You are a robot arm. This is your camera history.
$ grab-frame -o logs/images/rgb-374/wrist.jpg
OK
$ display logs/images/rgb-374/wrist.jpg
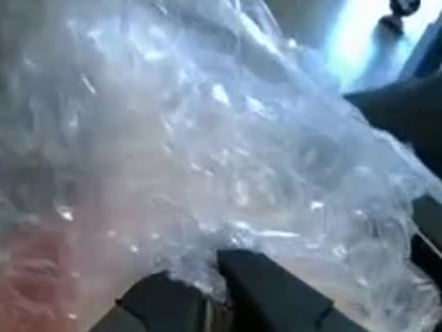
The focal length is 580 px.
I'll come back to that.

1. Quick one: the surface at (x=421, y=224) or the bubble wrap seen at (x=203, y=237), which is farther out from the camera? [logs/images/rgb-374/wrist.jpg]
The surface at (x=421, y=224)
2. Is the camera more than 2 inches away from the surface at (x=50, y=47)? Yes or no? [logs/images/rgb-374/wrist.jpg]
Yes
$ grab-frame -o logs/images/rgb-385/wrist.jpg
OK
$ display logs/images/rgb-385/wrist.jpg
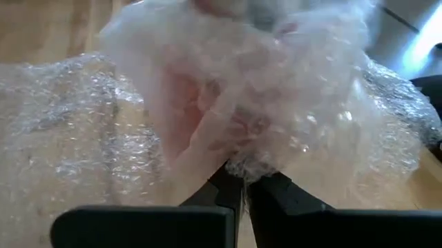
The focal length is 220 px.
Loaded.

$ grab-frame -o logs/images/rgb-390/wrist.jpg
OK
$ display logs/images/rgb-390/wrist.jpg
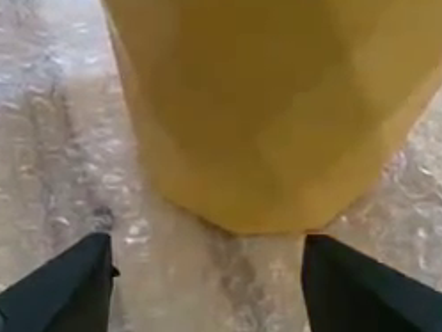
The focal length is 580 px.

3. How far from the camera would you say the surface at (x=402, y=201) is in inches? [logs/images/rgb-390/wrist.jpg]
~6.5 inches
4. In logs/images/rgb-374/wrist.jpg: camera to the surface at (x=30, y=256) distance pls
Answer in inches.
~4.3 inches
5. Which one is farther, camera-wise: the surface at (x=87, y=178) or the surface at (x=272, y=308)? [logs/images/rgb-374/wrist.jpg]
The surface at (x=87, y=178)
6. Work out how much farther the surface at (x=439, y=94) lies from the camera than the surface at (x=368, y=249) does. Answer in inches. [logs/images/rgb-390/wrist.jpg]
~1.4 inches
